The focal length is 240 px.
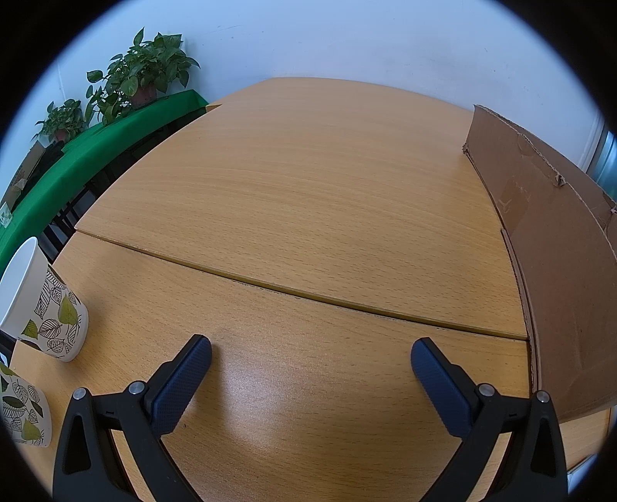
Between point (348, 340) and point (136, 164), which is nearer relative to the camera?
point (348, 340)

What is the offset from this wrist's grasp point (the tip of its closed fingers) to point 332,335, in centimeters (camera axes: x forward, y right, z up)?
(-1.8, 1.1, 0.1)

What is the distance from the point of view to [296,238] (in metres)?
0.150

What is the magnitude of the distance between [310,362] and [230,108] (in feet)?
1.482

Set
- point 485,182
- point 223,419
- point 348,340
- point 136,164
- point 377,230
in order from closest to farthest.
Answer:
point 223,419, point 348,340, point 377,230, point 485,182, point 136,164

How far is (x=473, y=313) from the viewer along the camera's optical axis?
116mm

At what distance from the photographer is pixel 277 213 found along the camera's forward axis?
0.165 m

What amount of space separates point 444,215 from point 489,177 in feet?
0.357

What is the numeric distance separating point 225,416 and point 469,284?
158mm

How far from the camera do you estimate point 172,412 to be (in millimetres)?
62

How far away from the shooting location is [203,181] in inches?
7.72

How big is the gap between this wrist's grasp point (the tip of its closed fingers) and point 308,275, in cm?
3.0

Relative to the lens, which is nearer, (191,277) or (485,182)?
(191,277)

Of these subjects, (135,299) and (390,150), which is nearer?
(135,299)

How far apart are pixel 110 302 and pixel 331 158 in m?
0.228

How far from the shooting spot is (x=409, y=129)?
290 millimetres

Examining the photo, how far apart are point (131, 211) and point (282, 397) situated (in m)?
0.210

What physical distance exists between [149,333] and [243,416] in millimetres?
72

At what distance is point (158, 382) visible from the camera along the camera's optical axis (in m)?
0.065

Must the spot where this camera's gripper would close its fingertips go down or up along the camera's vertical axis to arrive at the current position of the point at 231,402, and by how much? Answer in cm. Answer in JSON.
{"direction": "down", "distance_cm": 2.7}

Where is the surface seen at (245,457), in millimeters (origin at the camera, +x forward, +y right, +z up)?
(76, -28, -83)

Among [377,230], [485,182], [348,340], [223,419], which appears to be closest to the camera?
[223,419]

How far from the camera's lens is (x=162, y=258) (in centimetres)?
14.3

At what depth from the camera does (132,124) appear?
0.506 metres

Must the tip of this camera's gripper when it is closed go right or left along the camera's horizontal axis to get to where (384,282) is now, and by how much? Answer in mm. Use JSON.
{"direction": "right", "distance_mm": 43}

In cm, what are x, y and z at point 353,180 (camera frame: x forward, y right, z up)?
(19.3, 3.8, 7.5)

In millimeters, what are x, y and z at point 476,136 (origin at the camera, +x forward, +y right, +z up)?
(219, 219, 172)
